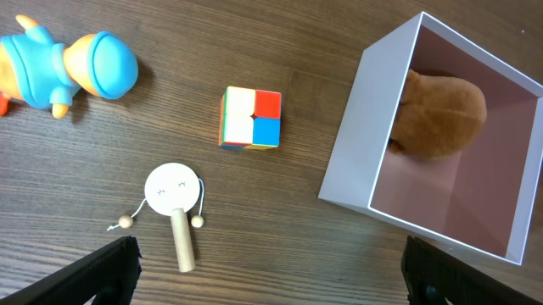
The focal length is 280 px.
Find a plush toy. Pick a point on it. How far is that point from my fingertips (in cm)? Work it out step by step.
Where the fingertips would meet: at (269, 250), depth ≈ 9.5 cm
Plush toy: at (437, 114), depth ≈ 27.6 cm
Ahead = object depth - fingertip depth = 27.6 - 9.5 = 18.1 cm
Right of the fingertips ≈ 16.7 cm
Down from the fingertips ≈ -7.2 cm
Straight-line distance = sqrt(ahead^2 + right^2 + down^2) = sqrt(18.1^2 + 16.7^2 + (-7.2)^2) = 25.7 cm
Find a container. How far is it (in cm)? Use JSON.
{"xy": [363, 127], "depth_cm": 27.8}
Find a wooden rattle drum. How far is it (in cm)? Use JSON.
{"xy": [174, 191], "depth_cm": 26.1}
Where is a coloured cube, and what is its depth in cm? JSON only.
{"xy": [251, 118], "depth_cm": 24.5}
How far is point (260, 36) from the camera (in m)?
0.305
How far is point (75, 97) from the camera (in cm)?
25.1
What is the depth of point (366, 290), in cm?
32.5
